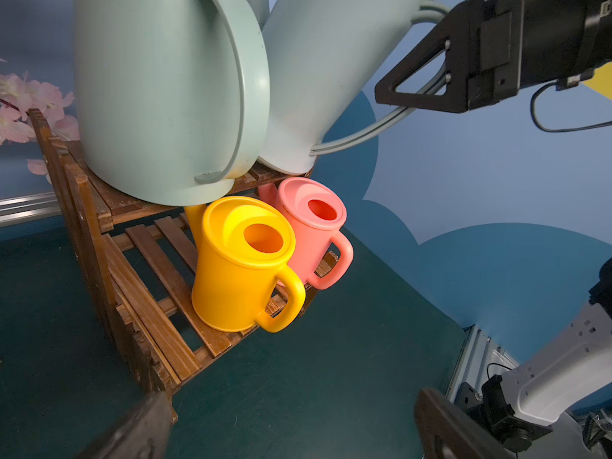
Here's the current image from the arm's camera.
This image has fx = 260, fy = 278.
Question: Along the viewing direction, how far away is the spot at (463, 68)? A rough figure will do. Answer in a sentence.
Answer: The spot at (463, 68) appears at a camera distance of 19 centimetres.

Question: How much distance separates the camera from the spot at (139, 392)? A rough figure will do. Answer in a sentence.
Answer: The spot at (139, 392) is at a depth of 33 centimetres.

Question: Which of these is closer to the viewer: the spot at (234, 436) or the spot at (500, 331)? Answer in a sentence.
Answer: Between the spot at (234, 436) and the spot at (500, 331), the one that comes first in depth is the spot at (234, 436).

